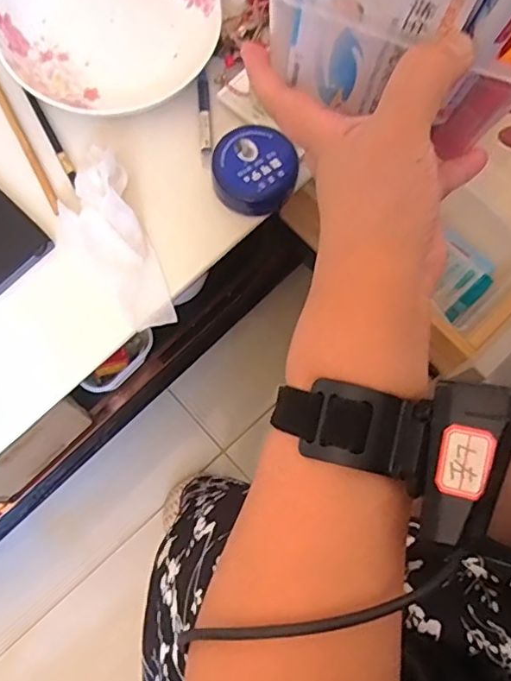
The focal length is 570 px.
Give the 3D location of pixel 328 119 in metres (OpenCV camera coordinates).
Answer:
(0.035, -0.108, 0.284)

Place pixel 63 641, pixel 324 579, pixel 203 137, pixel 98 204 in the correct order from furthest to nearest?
pixel 63 641 → pixel 203 137 → pixel 98 204 → pixel 324 579

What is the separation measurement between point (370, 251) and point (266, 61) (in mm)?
140

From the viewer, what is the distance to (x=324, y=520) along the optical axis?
0.25 m

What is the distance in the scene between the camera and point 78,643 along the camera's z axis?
74.7 cm

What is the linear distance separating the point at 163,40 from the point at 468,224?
354 millimetres

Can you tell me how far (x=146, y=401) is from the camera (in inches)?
27.16

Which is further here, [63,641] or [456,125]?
[63,641]

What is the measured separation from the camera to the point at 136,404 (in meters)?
0.69

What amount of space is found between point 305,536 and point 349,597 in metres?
0.03

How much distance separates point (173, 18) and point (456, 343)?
0.39 meters

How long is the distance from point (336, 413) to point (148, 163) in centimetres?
30.5

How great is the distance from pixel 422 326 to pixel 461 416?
4.9cm

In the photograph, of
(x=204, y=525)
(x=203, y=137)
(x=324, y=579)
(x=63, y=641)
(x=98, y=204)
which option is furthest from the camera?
(x=63, y=641)

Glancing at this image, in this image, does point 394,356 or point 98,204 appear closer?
point 394,356

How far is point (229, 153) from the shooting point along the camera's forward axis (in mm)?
442

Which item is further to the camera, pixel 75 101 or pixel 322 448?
pixel 75 101

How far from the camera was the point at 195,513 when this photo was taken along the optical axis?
381mm

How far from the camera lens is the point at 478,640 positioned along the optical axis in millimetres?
312

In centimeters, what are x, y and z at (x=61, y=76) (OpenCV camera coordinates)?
(-16.2, -21.9, 47.3)

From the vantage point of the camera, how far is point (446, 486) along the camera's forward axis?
0.774ft

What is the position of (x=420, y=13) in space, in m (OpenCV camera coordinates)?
(0.068, -0.134, 0.242)

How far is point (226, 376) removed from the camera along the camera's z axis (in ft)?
2.82
